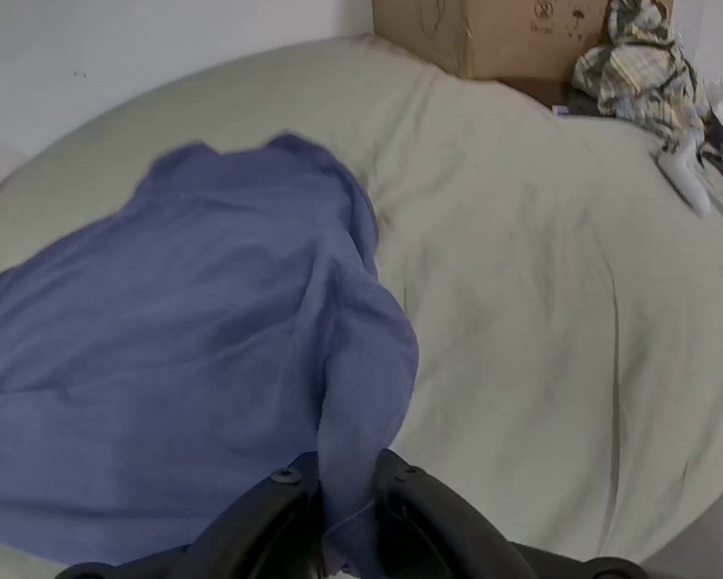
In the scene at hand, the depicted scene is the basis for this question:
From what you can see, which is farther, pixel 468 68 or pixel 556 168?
pixel 468 68

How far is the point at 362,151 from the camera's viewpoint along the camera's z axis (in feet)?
1.035

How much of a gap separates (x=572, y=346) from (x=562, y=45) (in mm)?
582

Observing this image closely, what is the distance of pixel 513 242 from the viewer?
223mm

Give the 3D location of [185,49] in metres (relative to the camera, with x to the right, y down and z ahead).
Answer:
(-0.513, -0.722, 0.747)

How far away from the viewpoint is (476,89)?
1.429ft

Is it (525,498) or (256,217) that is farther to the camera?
(256,217)

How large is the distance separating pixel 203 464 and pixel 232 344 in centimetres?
6.9

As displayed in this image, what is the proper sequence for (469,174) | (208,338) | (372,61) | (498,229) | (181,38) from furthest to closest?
(181,38) > (372,61) > (469,174) > (498,229) > (208,338)

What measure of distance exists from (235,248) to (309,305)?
0.083 m

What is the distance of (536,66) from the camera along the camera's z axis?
1.508 feet

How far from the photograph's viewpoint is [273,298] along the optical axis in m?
0.188

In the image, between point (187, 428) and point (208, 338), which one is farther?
point (208, 338)

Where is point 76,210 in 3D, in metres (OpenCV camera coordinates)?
(-0.377, -0.112, 0.335)

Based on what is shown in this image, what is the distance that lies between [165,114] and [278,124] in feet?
1.118

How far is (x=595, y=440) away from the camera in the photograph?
0.436ft

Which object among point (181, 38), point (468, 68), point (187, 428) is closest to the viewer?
point (187, 428)

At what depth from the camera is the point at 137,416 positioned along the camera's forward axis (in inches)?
5.81

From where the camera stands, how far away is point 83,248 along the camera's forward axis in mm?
252

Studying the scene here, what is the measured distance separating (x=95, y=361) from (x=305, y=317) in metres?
0.149

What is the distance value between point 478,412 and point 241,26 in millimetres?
1102

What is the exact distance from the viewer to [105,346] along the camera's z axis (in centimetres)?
17.7

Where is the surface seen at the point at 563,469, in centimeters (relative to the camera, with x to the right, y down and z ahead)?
(9.8, 8.4, 12.7)
